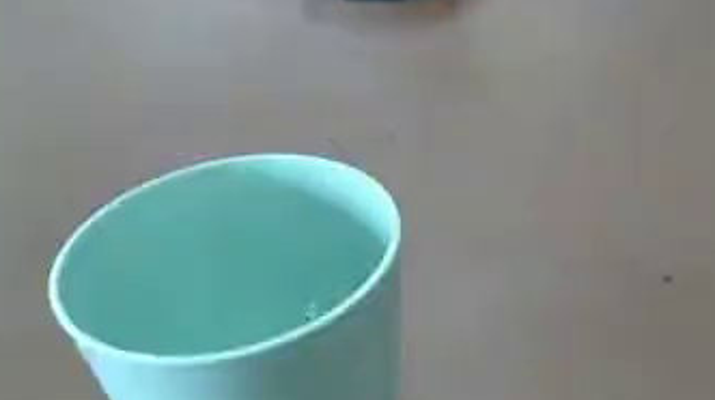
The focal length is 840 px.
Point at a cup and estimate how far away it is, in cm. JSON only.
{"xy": [227, 300], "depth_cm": 22.2}
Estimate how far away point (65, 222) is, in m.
0.353
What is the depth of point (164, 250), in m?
0.209
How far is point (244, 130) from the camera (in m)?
0.409
